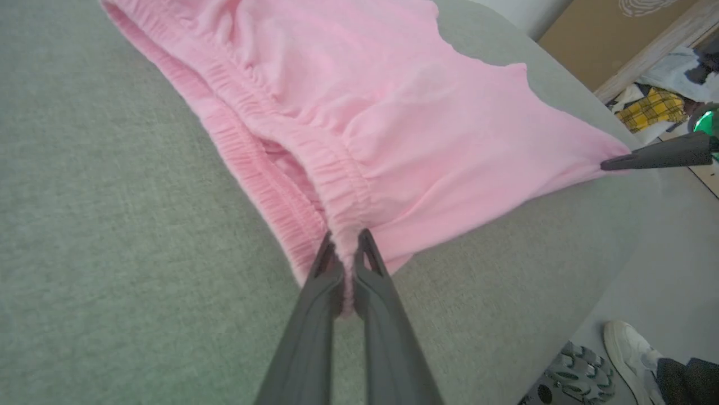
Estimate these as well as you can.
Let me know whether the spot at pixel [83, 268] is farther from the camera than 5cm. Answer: Yes
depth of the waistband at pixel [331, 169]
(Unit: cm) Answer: 12.9cm
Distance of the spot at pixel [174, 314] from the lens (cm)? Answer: 11.0cm
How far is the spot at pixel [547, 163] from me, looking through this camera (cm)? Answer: 22.3cm
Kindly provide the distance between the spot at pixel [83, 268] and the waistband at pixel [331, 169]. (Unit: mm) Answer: 106mm
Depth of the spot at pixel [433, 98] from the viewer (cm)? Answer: 21.1cm
